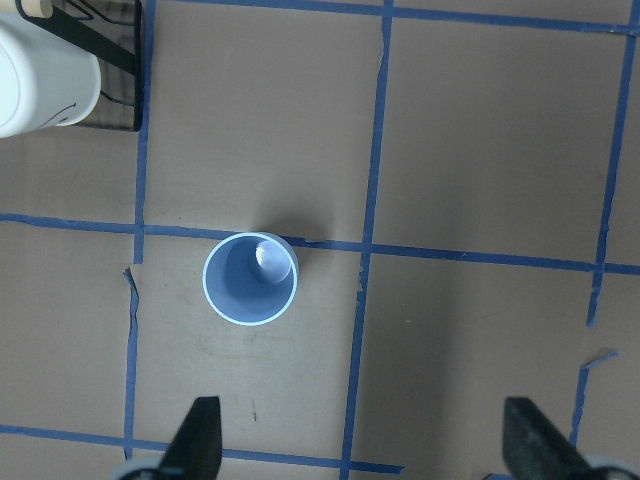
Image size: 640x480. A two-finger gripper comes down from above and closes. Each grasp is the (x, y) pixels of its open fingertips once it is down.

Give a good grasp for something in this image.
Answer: [[218, 237], [288, 312]]

